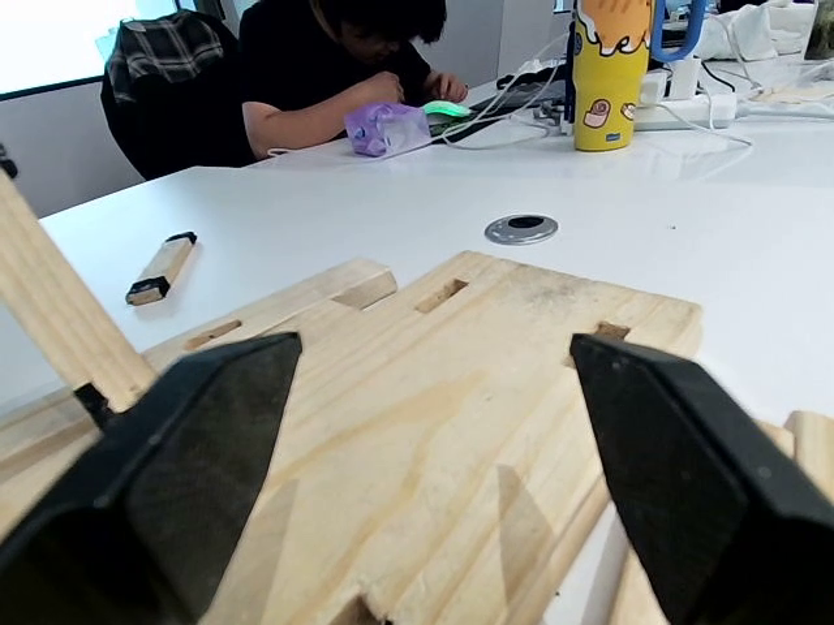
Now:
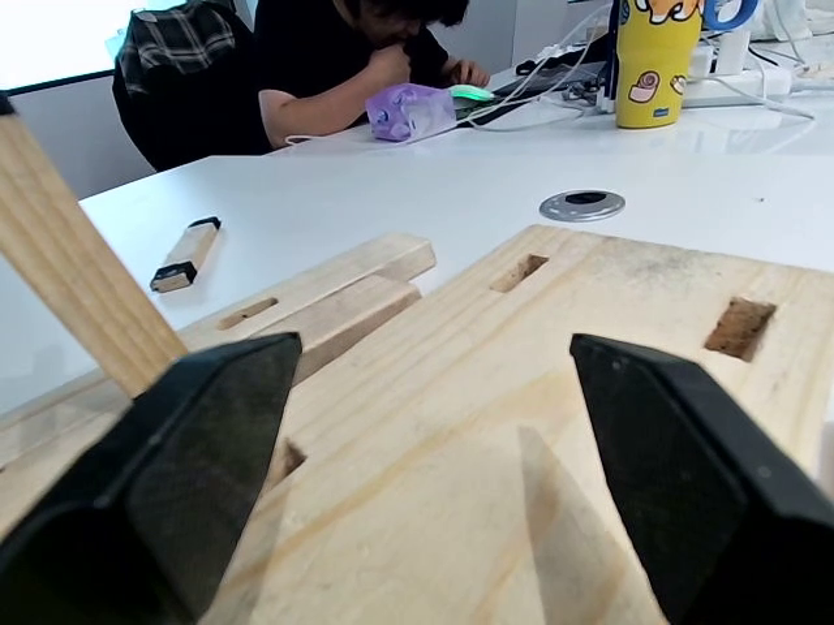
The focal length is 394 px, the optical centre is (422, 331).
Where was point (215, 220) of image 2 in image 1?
[191, 235]
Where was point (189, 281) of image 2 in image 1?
[162, 295]
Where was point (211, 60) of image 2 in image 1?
[199, 69]
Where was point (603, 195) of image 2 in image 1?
[541, 220]
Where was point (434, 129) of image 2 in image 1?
[409, 145]
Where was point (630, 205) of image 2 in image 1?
[563, 229]
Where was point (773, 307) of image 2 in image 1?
[628, 330]
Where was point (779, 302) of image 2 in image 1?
[633, 326]
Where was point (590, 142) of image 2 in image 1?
[546, 164]
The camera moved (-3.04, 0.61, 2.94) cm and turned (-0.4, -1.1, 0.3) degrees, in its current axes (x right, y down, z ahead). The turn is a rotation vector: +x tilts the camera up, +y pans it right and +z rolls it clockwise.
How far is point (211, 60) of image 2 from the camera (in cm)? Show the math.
Same point in image 1: (199, 69)
Lens distortion: small
Corrected for the turn = (199, 69) rotated by (0.4, 1.1, -0.3) degrees = (207, 69)
Parallax in y = 69 - 60 = 9 px, too small to triangulate
Estimated depth ≈ 97.3 cm
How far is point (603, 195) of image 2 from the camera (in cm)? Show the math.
Same point in image 1: (541, 220)
Lens distortion: small
Corrected for the turn = (541, 220) rotated by (0.4, 1.1, -0.3) degrees = (549, 216)
Parallax in x = 549 - 603 = -54 px
Pixels from centre = 549 - 422 = 127 px
Depth = (focal length · move right - pixels from centre · move ahead) / parallax = (394 · (-3.04) - 127 · 2.94) / (-54) = (-1197.76 - 373.38) / (-54) = -1571.14 / (-54) = 29.1 cm
